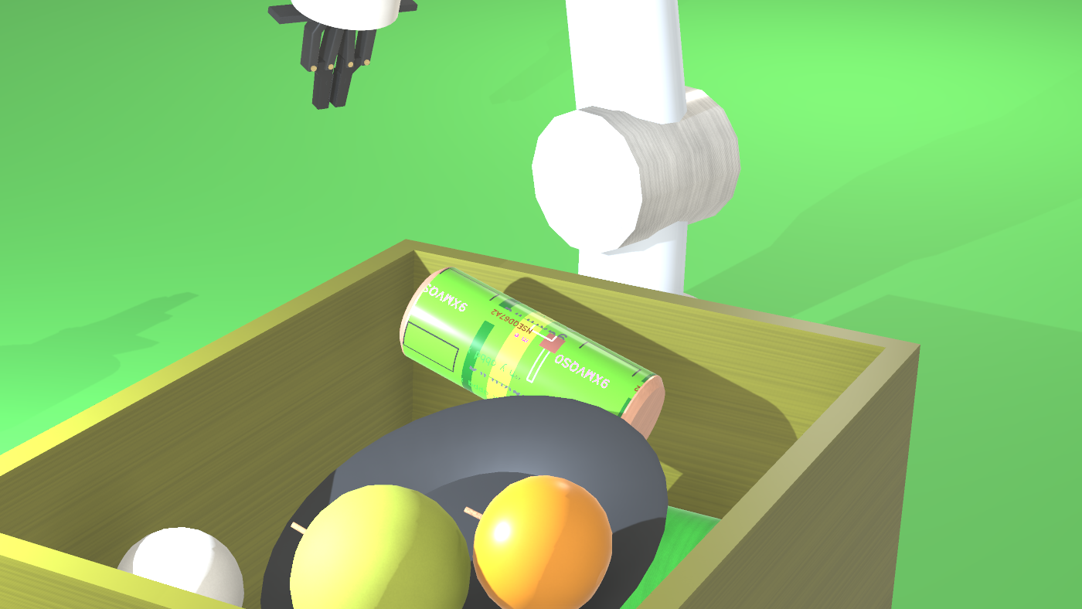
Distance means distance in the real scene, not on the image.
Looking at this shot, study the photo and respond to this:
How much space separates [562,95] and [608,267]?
2.523 feet

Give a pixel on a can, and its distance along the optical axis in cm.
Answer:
(520, 351), 97.8 cm

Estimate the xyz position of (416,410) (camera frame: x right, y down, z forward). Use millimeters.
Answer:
(-71, 61, 1116)

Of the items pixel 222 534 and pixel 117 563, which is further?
pixel 222 534

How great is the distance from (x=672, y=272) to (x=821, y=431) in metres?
0.478

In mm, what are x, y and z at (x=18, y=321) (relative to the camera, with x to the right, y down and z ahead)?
(-382, 12, 1420)

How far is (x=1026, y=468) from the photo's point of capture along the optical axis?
124.1cm

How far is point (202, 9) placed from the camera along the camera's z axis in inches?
94.74

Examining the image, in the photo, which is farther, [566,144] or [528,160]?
[528,160]

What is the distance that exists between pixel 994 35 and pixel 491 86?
27.63 inches

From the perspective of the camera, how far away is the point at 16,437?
123.6 cm

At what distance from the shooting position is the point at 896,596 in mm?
1080

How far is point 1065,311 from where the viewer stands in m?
1.512

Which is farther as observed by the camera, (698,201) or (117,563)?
(698,201)

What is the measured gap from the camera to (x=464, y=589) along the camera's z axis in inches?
32.44

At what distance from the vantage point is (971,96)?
2.127 metres

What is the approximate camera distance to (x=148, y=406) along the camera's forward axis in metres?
0.886

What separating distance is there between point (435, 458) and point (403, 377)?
165mm
